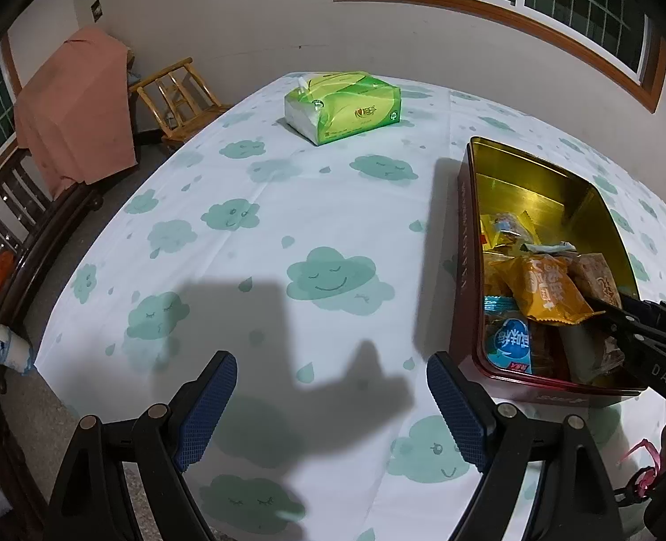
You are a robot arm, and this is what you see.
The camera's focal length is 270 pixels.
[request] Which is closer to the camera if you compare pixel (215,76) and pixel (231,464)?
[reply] Pixel (231,464).
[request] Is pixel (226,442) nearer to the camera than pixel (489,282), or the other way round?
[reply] Pixel (226,442).
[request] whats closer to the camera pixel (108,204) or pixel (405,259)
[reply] Pixel (405,259).
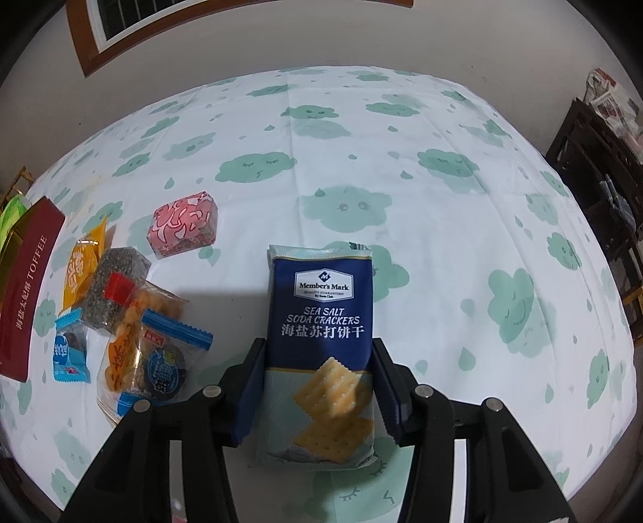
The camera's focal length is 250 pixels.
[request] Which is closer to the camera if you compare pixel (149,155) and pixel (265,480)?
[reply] Pixel (265,480).
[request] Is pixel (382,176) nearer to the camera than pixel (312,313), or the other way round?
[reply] Pixel (312,313).
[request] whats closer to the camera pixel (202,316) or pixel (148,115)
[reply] Pixel (202,316).
